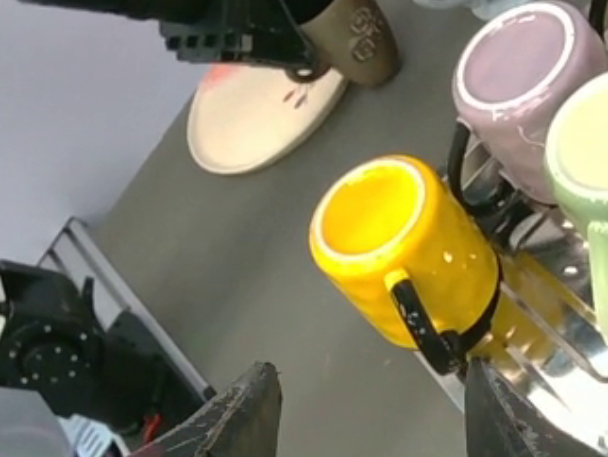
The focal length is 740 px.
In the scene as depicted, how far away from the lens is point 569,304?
0.401 meters

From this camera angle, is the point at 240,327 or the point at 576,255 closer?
the point at 576,255

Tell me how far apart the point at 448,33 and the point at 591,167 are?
283mm

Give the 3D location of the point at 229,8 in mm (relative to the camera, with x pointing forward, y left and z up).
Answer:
(464, 44, 132)

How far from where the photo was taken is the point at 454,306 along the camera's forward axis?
1.356 feet

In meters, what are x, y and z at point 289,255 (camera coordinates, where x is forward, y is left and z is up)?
(0.584, 0.010, -0.022)

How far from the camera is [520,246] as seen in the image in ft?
1.451

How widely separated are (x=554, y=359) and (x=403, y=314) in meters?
0.090

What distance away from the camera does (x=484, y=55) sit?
415 mm

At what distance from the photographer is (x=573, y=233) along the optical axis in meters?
0.422

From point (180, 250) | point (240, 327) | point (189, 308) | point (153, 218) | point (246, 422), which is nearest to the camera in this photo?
point (246, 422)

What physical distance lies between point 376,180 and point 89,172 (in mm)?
499

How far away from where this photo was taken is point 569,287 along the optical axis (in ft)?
1.333

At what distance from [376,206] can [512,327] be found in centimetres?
10.7

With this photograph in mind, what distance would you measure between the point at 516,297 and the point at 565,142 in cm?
11.7

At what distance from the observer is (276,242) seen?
23.70 inches

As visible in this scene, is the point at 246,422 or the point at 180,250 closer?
the point at 246,422

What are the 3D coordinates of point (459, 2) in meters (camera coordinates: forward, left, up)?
(0.529, -0.112, 0.161)

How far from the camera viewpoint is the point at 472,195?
48.2 centimetres

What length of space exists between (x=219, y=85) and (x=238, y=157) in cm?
11.2

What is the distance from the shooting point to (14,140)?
31.18 inches

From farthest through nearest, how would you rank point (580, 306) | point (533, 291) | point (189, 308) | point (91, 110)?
point (91, 110), point (189, 308), point (533, 291), point (580, 306)

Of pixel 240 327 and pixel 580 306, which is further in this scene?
pixel 240 327
